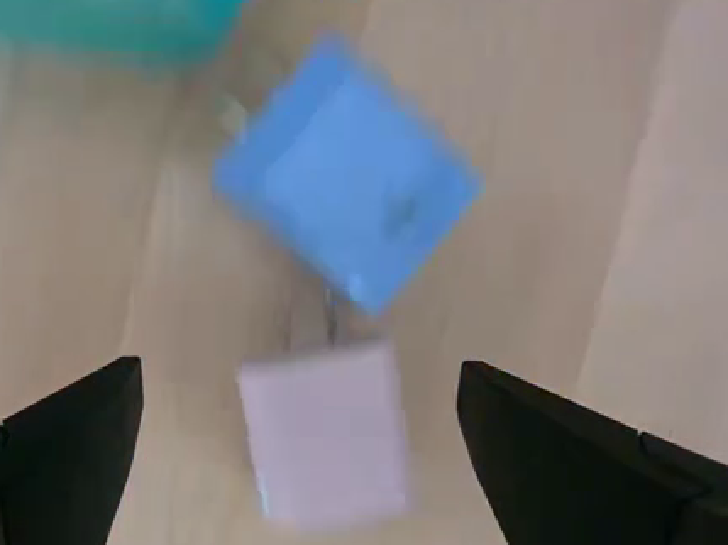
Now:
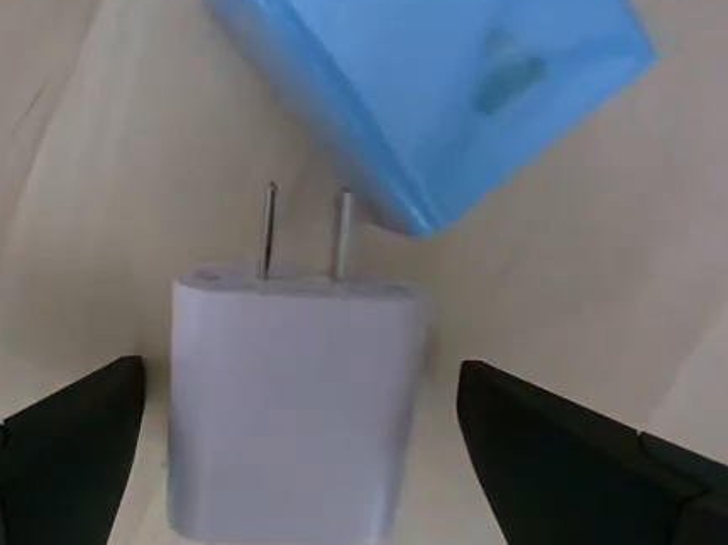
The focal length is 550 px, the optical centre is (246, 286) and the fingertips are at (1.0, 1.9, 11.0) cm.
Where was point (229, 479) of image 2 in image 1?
[293, 489]
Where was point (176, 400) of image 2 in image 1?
[250, 445]
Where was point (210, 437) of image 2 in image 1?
[276, 463]
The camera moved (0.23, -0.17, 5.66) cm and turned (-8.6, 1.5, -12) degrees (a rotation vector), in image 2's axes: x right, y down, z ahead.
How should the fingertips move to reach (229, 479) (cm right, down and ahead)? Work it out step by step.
Same point in image 1: (293, 489)
Lens distortion: small
Without the rotation = (293, 489) rotated by (8.6, -1.5, 12) degrees = (244, 403)
Parallax in y = 403 − 479 = -76 px
Pixels from centre = 403 − 286 = 117 px
Depth = (focal length × move down − pixels from centre × move ahead) ÷ parallax = (550 × (-0.17) − 117 × 5.66) ÷ (-76) = (-93.5 − 662.22) ÷ (-76) = -755.72 ÷ (-76) = 9.9 cm
Right of the camera = (x − centre x) × depth ÷ focal length = (229 − 246) × 9.9 ÷ 550 = -0.3 cm
Down from the camera = (y − centre y) × depth ÷ focal length = (479 − 286) × 9.9 ÷ 550 = 3.5 cm
Offset = (right, down, depth) − fingertips = (-0.3, 3.5, 9.9) − (1.0, 1.9, 11.0) = (-1.3, 1.6, -1.1) cm
Between the fingers? maybe
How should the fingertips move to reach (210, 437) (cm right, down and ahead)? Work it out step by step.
Same point in image 1: (276, 463)
Lens distortion: small
Without the rotation = (276, 463) rotated by (8.6, -1.5, 12) degrees = (233, 377)
Parallax in y = 377 − 437 = -60 px
Pixels from centre = 377 − 286 = 91 px
Depth = (focal length × move down − pixels from centre × move ahead) ÷ parallax = (550 × (-0.17) − 91 × 5.66) ÷ (-60) = (-93.5 − 515.06) ÷ (-60) = -608.56 ÷ (-60) = 10.1 cm
Right of the camera = (x − centre x) × depth ÷ focal length = (210 − 246) × 10.1 ÷ 550 = -0.7 cm
Down from the camera = (y − centre y) × depth ÷ focal length = (437 − 286) × 10.1 ÷ 550 = 2.8 cm
Offset = (right, down, depth) − fingertips = (-0.7, 2.8, 10.1) − (1.0, 1.9, 11.0) = (-1.7, 0.9, -0.9) cm
Between the fingers? yes
